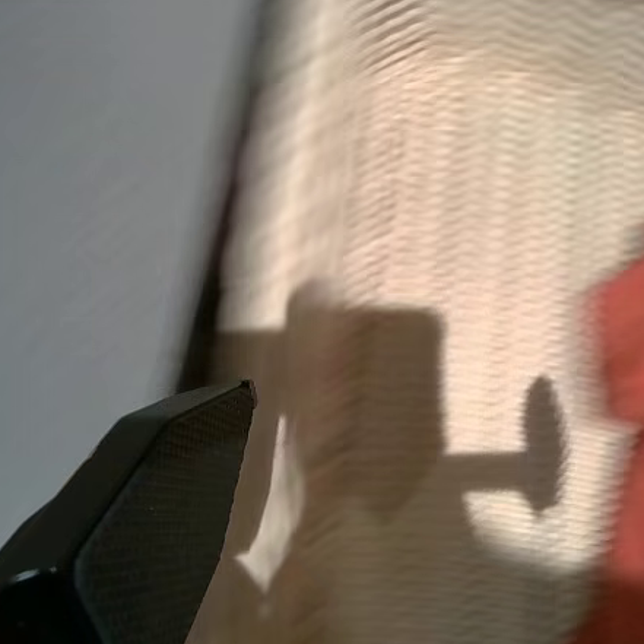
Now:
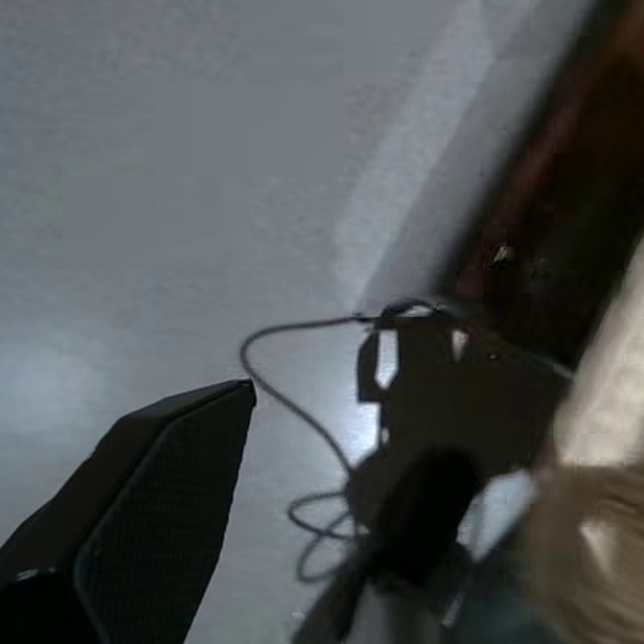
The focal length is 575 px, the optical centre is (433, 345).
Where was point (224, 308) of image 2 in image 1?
hidden
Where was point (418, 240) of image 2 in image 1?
hidden
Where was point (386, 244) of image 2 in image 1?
hidden
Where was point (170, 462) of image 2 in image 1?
on the gripper
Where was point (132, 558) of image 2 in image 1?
on the gripper
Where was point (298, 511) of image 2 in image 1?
out of view
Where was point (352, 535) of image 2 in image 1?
out of view
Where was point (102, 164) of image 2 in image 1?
out of view
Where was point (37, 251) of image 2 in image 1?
out of view
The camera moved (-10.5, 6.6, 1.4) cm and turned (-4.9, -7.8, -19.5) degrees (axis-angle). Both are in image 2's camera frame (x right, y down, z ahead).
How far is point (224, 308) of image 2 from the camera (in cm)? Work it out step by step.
Same point in image 1: hidden, so can't triangulate
Depth by eye ~ 52.3 cm
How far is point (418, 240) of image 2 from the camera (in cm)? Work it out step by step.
Same point in image 1: hidden, so can't triangulate
Depth by eye ~ 53.5 cm
